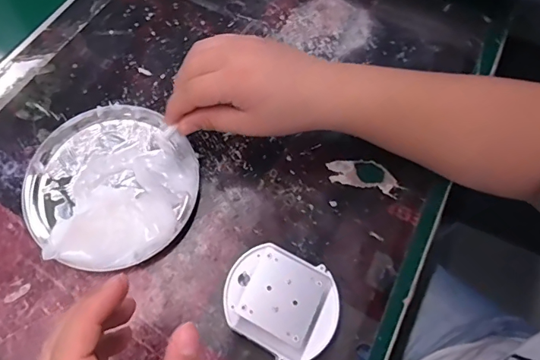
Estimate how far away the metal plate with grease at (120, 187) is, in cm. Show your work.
Edge pixels: (22, 187), (199, 187)
Real size ≈ 13.4 cm
Size in the image = 199 − 22 = 177 px
Focal length ≈ 430 px
Depth = focal length × real size ÷ size in the image = 430 × 13.4 ÷ 177 = 32.6 cm
